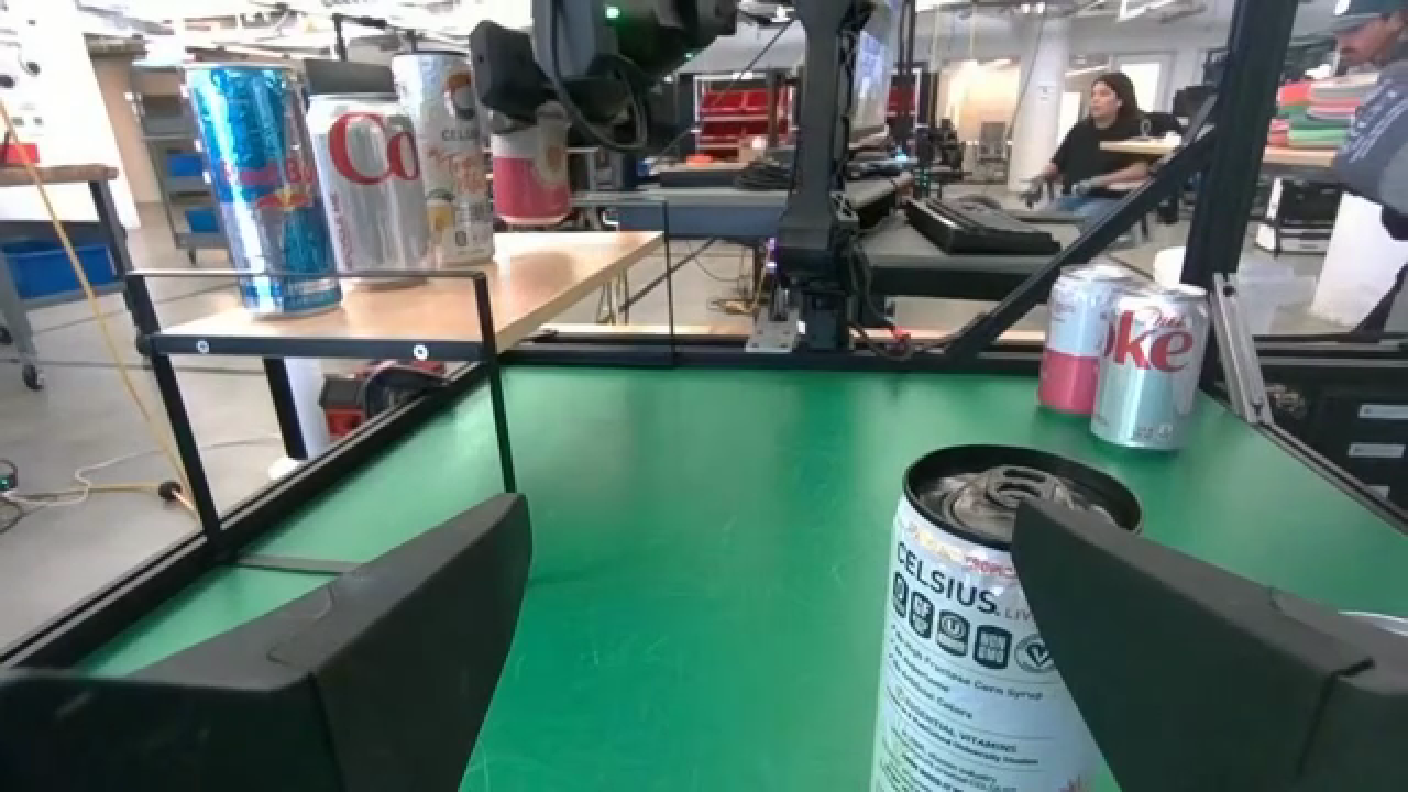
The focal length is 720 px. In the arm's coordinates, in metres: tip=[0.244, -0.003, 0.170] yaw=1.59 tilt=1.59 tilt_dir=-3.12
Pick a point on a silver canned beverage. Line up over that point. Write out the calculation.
Silver canned beverage: pixel (359, 122)
Where the gripper would land: below the image
Offset right in the image ~ -0.228 m
Offset up in the image ~ 0.371 m
Image right, in the arm's axes = (cos(yaw), sin(yaw)) = (cos(1.59), sin(1.59)) = (-0.019, 1.000)
Image up, in the arm's axes = (-sin(yaw), cos(yaw)) = (-1.000, -0.019)
Move = offset right * image right + offset up * image up = -0.228 * (-0.019, 1.000) + 0.371 * (-1.000, -0.019) = (-0.367, -0.235) m
New position = tip + move = (0.244, -0.003) + (-0.367, -0.235) = (-0.123, -0.238) m
Distance to move = sqrt((-0.367)**2 + (-0.235)**2) = 0.436 m
Lined up before moving (within 0.02 m)? 0.436 >= 0.02, so no
